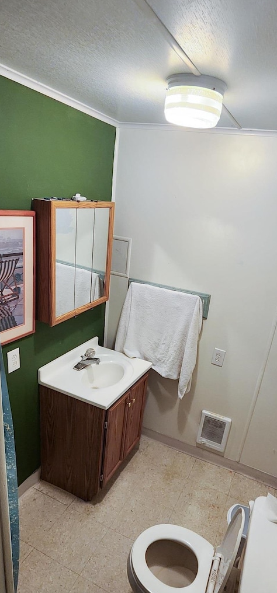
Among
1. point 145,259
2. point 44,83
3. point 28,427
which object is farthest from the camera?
point 145,259

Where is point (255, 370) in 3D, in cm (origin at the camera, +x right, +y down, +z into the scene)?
(77, 49, 210)

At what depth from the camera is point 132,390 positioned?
80.2 inches

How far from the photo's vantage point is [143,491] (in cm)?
209

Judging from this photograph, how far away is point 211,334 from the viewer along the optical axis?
7.20ft

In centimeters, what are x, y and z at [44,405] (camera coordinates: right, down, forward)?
(-56, 65, 193)

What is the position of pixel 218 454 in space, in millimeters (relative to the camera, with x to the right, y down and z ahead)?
(609, 1201, 2361)

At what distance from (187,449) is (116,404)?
0.99 m

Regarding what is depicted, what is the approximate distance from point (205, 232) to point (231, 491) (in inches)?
69.8

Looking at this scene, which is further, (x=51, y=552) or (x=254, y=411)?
(x=254, y=411)

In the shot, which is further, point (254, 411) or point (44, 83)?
point (254, 411)

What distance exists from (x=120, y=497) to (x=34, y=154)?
2.04 m

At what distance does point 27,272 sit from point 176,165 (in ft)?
3.68

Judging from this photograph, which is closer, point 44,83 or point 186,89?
point 186,89

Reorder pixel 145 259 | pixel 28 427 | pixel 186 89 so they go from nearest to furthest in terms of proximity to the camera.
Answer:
pixel 186 89 → pixel 28 427 → pixel 145 259

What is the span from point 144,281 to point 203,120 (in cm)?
119

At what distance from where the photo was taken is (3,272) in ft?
5.00

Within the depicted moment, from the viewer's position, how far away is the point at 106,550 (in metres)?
1.69

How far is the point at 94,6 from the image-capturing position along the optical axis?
2.65 feet

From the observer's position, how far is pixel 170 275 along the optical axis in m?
2.24

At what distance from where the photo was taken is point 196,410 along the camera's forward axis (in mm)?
2364

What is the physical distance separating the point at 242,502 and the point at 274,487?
0.31 metres

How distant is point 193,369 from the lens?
2.24 metres
